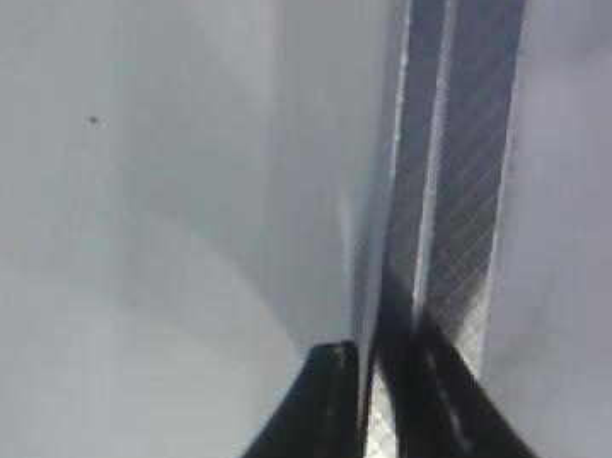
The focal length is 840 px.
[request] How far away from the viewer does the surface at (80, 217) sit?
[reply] Roughly 12.5 centimeters from the viewpoint.
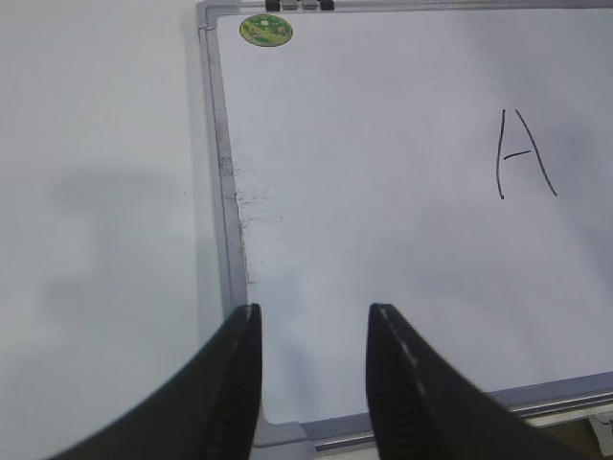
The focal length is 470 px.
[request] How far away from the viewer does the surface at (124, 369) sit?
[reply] Roughly 29.6 centimeters from the viewpoint.
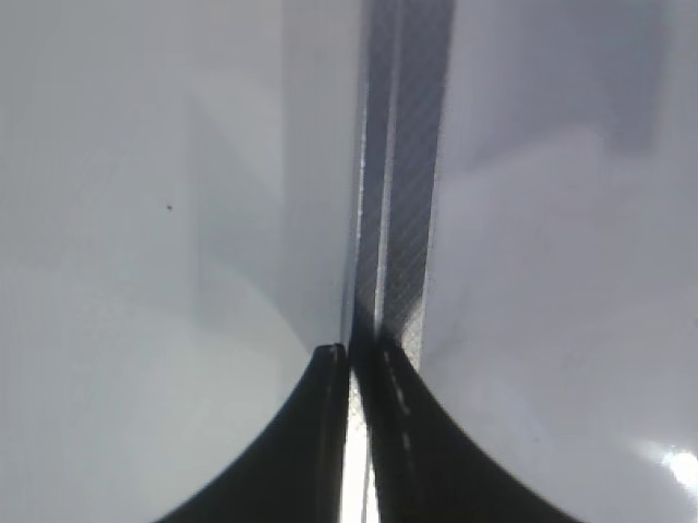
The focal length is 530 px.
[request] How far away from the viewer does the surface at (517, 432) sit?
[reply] Roughly 13.1 centimeters from the viewpoint.
